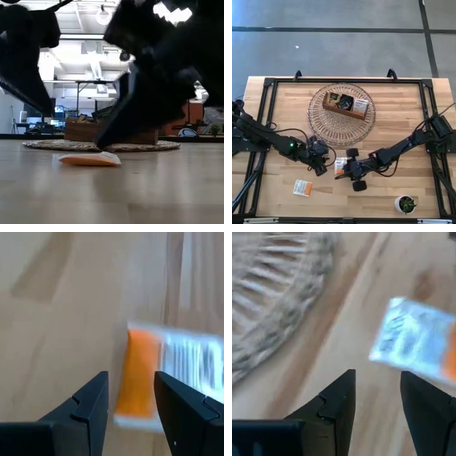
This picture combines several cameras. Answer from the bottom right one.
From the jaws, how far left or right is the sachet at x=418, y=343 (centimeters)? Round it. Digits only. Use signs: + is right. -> 4
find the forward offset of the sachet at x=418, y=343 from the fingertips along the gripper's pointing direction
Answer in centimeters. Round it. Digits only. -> 7
